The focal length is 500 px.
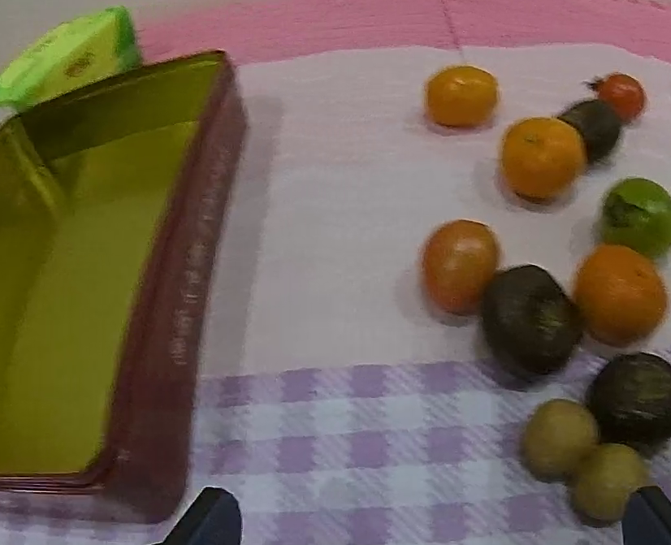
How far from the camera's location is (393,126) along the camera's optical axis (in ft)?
0.892

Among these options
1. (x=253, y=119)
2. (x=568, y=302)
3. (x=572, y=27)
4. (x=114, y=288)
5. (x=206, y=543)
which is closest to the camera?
(x=206, y=543)

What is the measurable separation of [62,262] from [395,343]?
0.189m

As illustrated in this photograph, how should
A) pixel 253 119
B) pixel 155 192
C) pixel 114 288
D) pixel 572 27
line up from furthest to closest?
pixel 572 27 > pixel 253 119 > pixel 155 192 > pixel 114 288

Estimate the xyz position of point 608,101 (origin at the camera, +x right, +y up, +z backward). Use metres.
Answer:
(0.152, 0.107, -0.249)

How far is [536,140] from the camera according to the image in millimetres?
203

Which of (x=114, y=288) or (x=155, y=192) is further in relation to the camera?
(x=155, y=192)

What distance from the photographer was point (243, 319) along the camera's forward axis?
0.670 feet

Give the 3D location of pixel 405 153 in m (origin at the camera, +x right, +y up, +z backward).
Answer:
(0.035, 0.063, -0.256)

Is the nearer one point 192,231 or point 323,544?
point 323,544

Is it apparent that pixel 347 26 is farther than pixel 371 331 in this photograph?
Yes

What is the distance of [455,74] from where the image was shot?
9.75 inches

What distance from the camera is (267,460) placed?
0.539 feet

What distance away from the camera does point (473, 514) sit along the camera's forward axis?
0.141 m

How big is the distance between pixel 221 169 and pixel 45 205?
0.142 m

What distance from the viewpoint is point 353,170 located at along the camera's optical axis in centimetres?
25.2

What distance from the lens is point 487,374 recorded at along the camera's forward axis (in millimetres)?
171

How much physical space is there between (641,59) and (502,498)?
32.8 centimetres

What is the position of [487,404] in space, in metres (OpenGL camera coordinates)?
(0.052, -0.046, -0.163)

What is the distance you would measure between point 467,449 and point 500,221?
0.356 feet

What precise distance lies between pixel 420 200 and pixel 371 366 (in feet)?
0.295

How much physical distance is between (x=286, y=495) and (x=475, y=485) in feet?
0.209

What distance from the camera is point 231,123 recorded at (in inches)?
10.15
